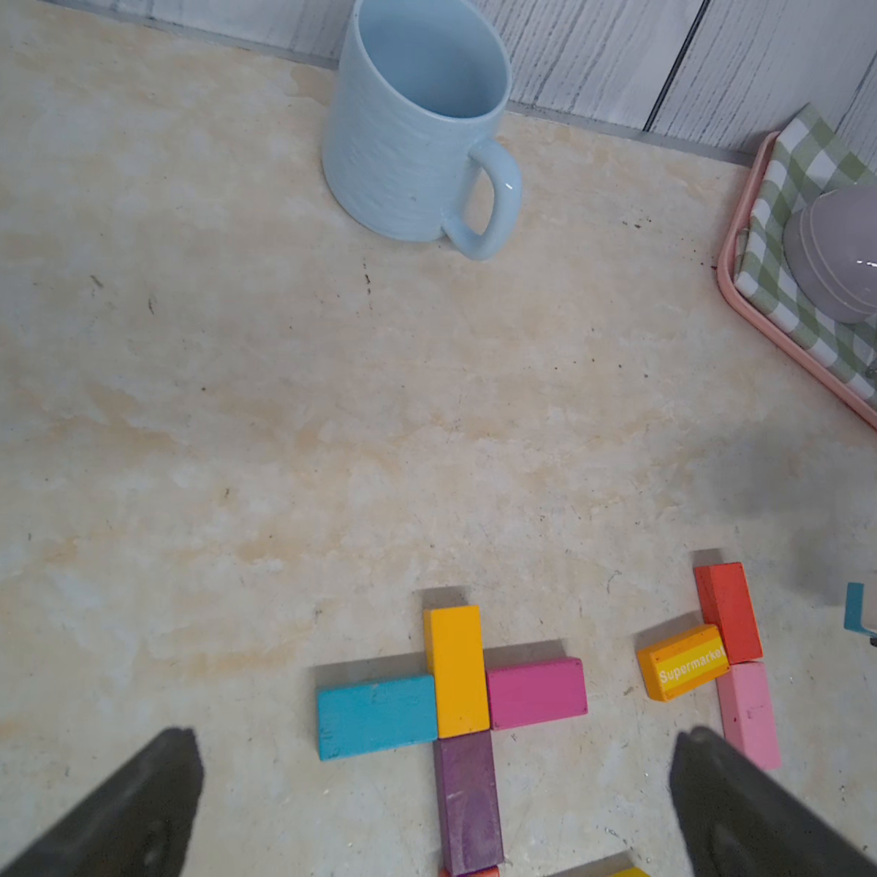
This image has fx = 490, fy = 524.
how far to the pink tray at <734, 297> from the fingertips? 44.1 cm
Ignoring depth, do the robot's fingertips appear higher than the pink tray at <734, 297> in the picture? No
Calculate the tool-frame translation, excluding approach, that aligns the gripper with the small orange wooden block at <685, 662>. Right: 16.4 cm; down: 15.4 cm
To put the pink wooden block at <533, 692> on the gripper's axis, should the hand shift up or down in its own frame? Down
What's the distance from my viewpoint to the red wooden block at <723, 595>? 32.5 cm
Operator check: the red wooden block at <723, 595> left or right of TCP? Right
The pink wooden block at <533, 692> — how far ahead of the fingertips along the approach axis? 12.5 cm
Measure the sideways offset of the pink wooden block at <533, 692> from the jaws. Right: 6.3 cm
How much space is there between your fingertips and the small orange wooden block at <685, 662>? 27.4 cm
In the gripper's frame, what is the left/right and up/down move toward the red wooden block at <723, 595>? Right: 20.2 cm; down: 13.4 cm
